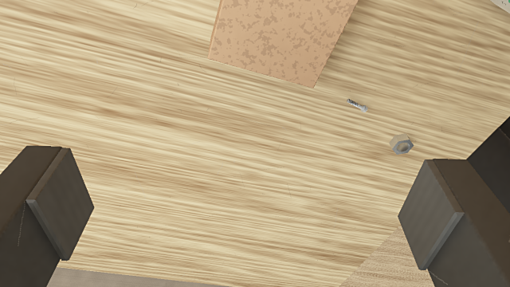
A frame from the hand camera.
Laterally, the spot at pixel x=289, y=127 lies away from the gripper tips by 3 centimeters right.
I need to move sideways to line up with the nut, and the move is 13 centimeters right.
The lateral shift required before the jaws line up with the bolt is 8 centimeters right.
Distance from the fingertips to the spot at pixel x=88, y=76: 20 centimeters.
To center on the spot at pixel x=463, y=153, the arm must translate right.
